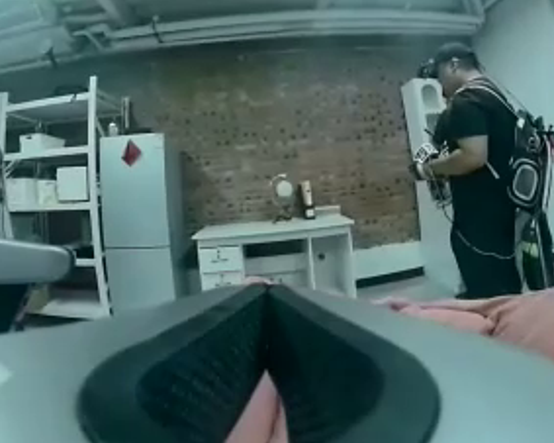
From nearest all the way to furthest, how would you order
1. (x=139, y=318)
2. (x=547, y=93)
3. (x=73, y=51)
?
(x=139, y=318) < (x=547, y=93) < (x=73, y=51)

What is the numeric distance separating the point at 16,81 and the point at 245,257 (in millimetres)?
3196

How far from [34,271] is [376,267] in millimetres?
2970

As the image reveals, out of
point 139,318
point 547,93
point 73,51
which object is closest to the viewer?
point 139,318

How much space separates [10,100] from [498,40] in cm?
542.7

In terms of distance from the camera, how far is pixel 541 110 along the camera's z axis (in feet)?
6.68

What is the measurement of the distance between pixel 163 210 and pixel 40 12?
2.10 m

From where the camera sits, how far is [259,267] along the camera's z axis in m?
2.66

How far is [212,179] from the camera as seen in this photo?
268.3 cm

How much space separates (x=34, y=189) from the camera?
204.8cm

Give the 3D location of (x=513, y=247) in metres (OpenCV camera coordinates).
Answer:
(1.089, 0.182, 1.187)

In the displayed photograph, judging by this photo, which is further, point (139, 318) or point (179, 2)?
point (179, 2)

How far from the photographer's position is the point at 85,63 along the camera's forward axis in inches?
95.84

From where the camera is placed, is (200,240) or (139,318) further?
(200,240)

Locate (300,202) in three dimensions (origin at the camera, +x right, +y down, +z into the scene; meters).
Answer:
(0.208, -0.160, 2.607)

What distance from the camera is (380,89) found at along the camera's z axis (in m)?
2.67

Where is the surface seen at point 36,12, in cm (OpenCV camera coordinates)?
(-217.5, -167.4, 169.1)

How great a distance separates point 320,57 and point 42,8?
8.913 ft

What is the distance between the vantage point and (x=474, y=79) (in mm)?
1083

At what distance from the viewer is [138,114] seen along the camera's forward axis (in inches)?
100.76

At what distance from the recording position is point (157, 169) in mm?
2047

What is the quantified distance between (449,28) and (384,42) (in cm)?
72.7
